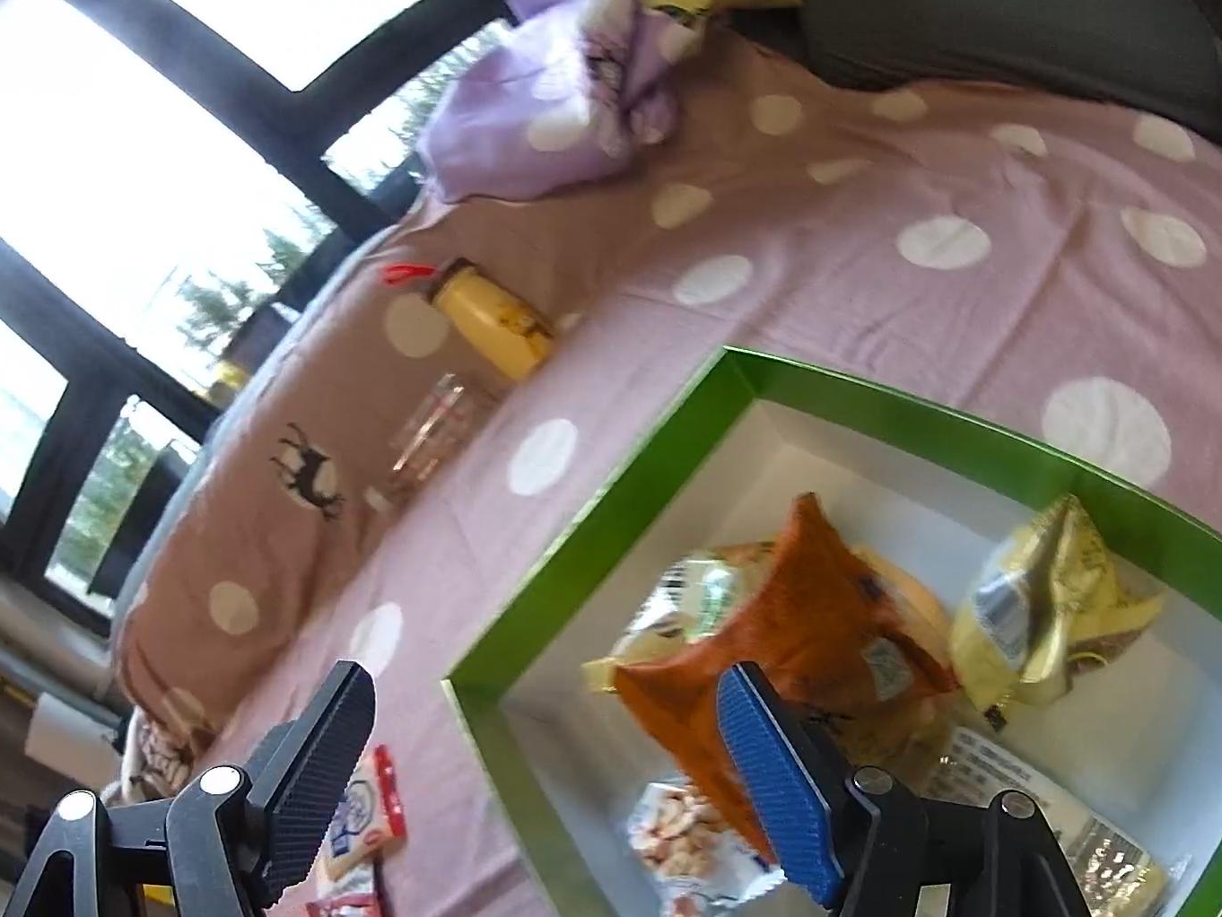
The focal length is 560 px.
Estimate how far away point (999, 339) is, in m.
0.206
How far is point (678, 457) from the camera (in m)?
0.247
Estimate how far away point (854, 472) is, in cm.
23.3
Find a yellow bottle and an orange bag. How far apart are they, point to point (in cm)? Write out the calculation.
Yellow bottle: at (498, 322), depth ≈ 51.2 cm
Orange bag: at (827, 634), depth ≈ 13.2 cm
Difference in the image plane ≈ 25.4 cm
Depth difference = 51.2 - 13.2 = 38.0 cm
Straight-line distance = sqrt(difference in the image plane^2 + depth difference^2) = sqrt(25.4^2 + 38.0^2) = 45.7 cm
